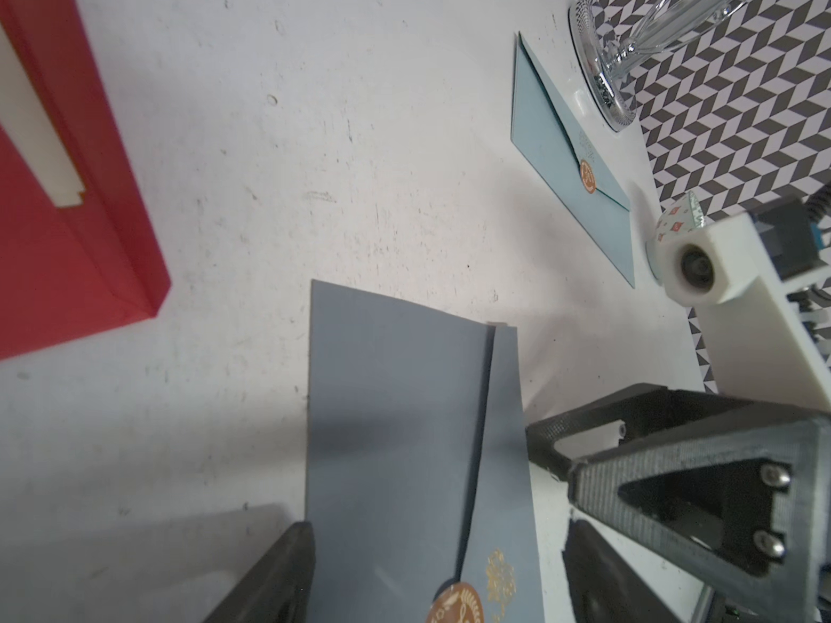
How far to go forward till I'm level with the envelope at 550,139? Roughly is fine. Tell me briefly.
Around 10 inches to go.
Please report the left/right offset of the envelope at 550,139 from the gripper. Roughly is fine. Answer in a sentence.
That's 4 inches to the right.
by how far is the envelope at 550,139 above or below the gripper axis in the wrist cam image
Roughly is fine. Answer in a sentence.
Shift 3 inches up to line up.
Looking down from my wrist, is the round brown wax seal at 457,604 off to my left? (Y/N)
N
